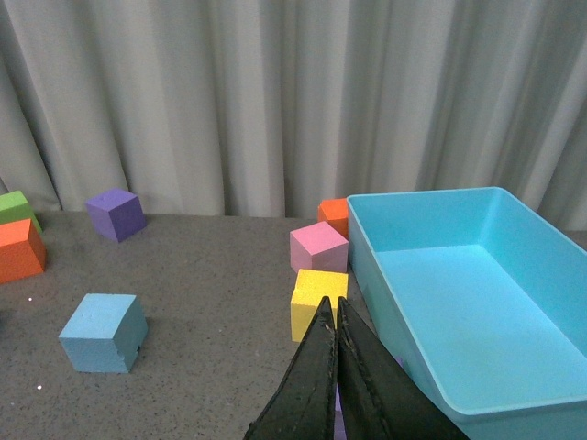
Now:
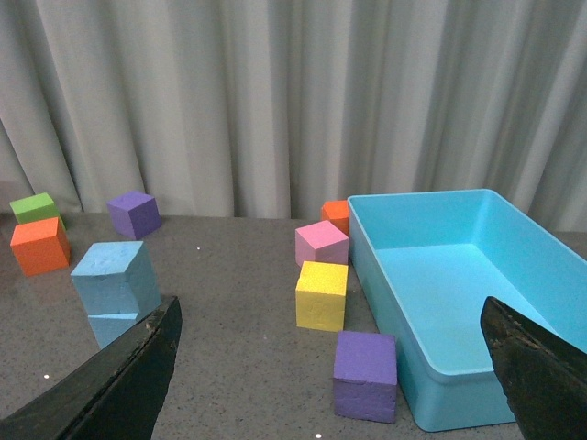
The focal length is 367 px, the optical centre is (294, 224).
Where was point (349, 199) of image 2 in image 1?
[349, 198]
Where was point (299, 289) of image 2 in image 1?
[294, 302]
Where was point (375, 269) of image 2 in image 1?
[378, 279]
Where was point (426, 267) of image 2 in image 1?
[431, 271]
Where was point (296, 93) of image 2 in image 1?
[290, 82]
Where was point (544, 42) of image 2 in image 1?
[561, 26]
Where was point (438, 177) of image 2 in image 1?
[443, 174]
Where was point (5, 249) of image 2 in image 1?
out of view
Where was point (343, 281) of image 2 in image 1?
[343, 293]
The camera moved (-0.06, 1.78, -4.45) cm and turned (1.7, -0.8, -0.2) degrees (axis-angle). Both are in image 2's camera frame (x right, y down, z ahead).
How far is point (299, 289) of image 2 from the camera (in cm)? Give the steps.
In image 1: (294, 302)
Lens distortion: small
Without the rotation = (294, 302) rotated by (-1.7, 0.8, 0.2) degrees = (299, 313)
Shift in y = 313 - 289 = 24 px
Pixels from centre = 313 - 224 = 89 px
Depth = (focal length · move down - pixels from centre · move ahead) / shift = (367 · 1.78 - 89 · (-4.45)) / 24 = (653.26 - (-396.05)) / 24 = 1049.31 / 24 = 43.7 cm
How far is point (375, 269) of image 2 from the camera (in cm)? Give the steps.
In image 1: (378, 279)
Lens distortion: small
Without the rotation = (378, 279) rotated by (-1.7, 0.8, 0.2) degrees = (384, 291)
Shift in y = 291 - 269 = 22 px
Pixels from centre = 291 - 224 = 67 px
Depth = (focal length · move down - pixels from centre · move ahead) / shift = (367 · 1.78 - 67 · (-4.45)) / 22 = (653.26 - (-298.15)) / 22 = 951.41 / 22 = 43.2 cm
